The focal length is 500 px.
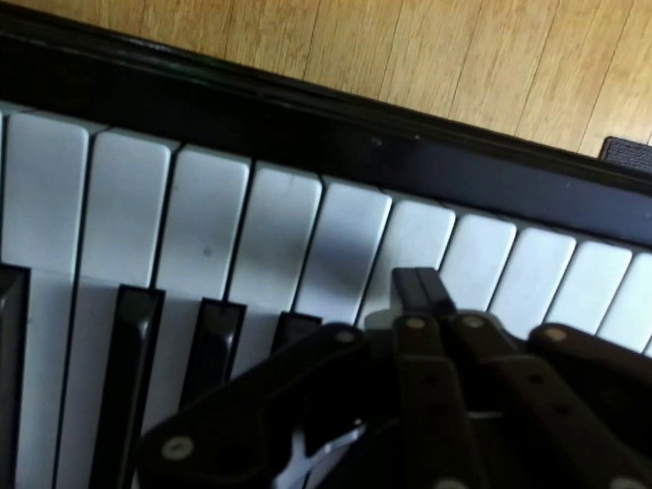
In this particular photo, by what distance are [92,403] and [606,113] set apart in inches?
38.71

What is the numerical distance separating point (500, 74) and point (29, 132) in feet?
2.81

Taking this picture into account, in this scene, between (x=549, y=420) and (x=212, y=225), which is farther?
(x=212, y=225)

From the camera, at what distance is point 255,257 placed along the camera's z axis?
6.43 inches

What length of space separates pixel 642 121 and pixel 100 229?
3.370 feet

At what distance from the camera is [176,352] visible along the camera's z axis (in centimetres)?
17.1

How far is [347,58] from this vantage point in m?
0.83

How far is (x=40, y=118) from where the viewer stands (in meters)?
0.14

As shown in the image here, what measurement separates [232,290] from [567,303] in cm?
12.1

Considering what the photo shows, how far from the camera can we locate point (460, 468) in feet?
0.24

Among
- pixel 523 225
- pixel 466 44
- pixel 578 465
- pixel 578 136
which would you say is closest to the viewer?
pixel 578 465

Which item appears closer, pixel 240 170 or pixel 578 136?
pixel 240 170

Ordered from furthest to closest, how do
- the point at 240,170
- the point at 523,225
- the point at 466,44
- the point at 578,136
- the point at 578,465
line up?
the point at 578,136, the point at 466,44, the point at 523,225, the point at 240,170, the point at 578,465

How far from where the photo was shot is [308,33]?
81.7 cm

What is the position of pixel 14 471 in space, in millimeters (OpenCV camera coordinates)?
(-113, 83, 180)

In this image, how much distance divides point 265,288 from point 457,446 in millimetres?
100

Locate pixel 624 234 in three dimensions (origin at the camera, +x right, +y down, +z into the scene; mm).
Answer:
(116, -4, 196)

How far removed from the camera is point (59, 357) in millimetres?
167

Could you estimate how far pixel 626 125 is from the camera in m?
0.92

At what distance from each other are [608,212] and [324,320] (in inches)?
4.59

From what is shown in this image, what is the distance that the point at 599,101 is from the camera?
89.8 cm

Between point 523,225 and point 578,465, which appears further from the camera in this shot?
point 523,225

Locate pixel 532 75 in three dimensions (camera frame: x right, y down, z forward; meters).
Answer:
(0.358, -0.294, 0.869)
